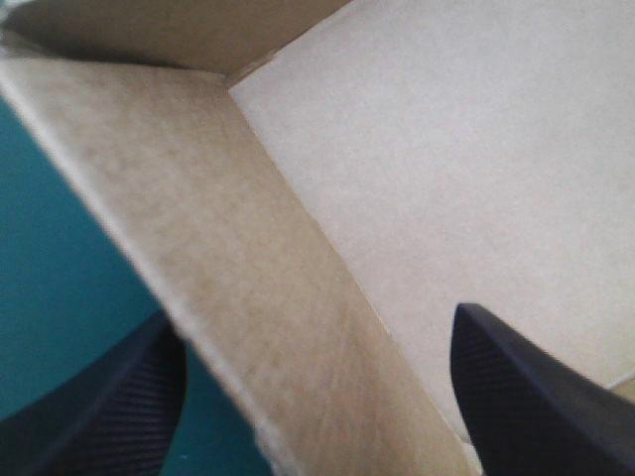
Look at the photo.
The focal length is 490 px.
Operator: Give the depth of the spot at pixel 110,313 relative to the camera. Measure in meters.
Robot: That's 0.186 m.
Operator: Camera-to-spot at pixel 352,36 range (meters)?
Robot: I'd estimate 0.172 m.
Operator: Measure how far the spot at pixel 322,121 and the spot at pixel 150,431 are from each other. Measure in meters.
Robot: Around 0.116 m, point to point.
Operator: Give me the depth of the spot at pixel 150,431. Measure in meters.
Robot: The depth is 0.098 m.
